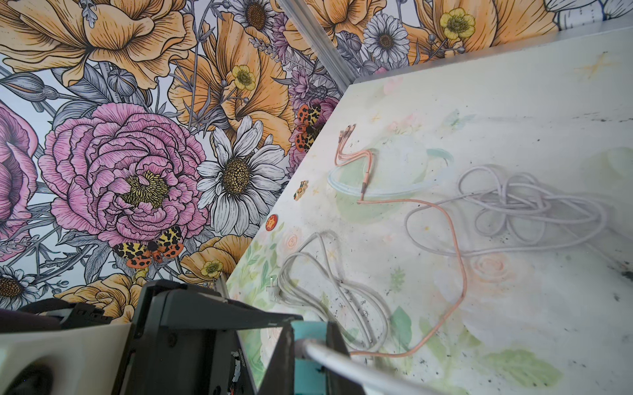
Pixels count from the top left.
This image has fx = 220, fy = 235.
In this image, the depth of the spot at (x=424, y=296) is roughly 0.29 metres.
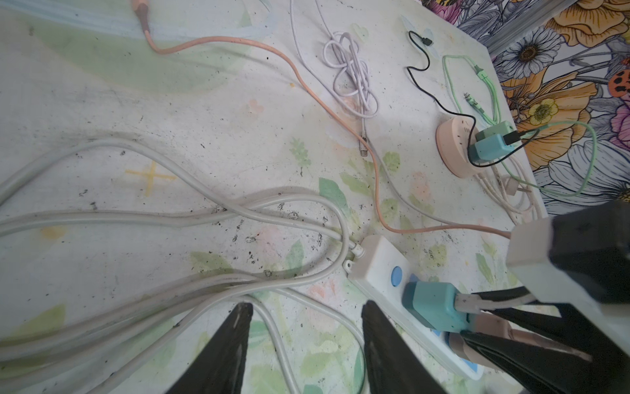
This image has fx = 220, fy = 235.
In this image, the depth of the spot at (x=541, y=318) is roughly 0.18 metres.
